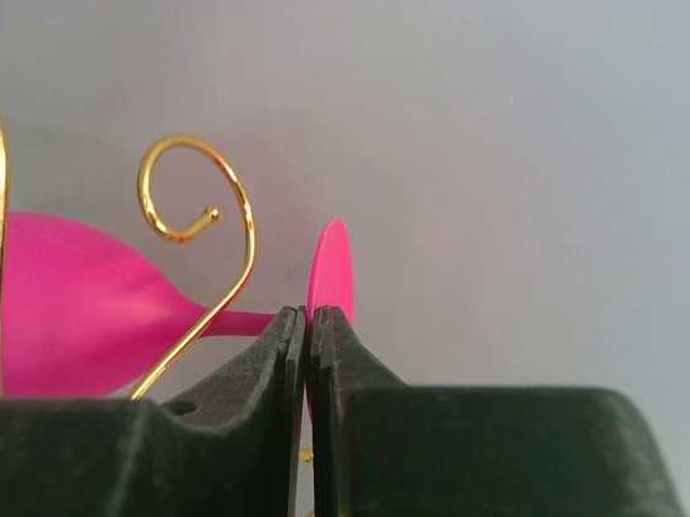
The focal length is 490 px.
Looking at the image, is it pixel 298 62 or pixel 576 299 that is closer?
pixel 576 299

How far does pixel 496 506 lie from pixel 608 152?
0.194m

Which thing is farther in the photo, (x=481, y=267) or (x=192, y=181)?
(x=192, y=181)

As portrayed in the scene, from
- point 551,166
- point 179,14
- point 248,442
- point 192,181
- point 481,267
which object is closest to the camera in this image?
point 248,442

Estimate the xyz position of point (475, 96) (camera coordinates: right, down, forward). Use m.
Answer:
(0.054, -0.067, 0.204)

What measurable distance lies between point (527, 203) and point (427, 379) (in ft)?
0.336

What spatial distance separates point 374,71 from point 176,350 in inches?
5.68

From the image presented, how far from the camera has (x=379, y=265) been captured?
24.4 centimetres

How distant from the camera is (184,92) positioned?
10.31 inches

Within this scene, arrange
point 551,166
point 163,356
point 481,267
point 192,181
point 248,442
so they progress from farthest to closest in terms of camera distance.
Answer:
point 192,181, point 481,267, point 551,166, point 163,356, point 248,442

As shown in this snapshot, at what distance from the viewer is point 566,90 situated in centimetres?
19.0

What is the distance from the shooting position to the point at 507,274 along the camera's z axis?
8.62 inches

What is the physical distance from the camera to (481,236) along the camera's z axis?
219 millimetres

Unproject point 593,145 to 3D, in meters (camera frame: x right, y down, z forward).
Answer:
(0.097, -0.044, 0.191)

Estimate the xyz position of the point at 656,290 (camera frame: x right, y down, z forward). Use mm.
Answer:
(125, 13, 198)

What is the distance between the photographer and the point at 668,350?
0.665 ft

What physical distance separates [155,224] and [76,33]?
8.32 inches

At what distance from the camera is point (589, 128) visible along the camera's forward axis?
0.624 feet

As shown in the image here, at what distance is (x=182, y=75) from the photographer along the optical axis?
0.852ft

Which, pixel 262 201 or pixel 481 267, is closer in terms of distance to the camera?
pixel 481 267

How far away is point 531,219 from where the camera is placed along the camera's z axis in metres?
0.208

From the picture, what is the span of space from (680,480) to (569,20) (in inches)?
7.88

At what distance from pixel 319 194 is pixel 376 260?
0.044 meters
